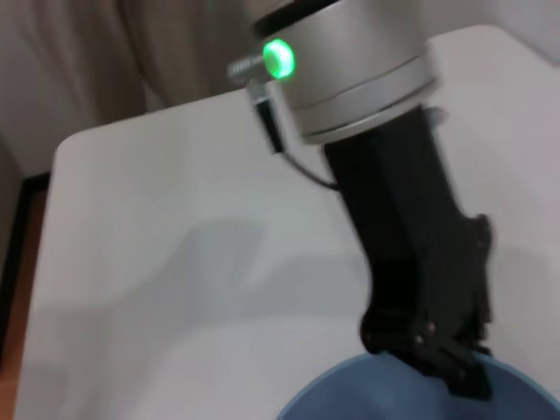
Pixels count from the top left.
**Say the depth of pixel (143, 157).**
590 mm

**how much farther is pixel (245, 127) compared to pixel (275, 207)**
110 mm

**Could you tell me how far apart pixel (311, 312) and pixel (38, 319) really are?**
230 mm

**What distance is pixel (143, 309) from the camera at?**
429 mm

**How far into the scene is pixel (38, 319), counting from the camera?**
443 mm

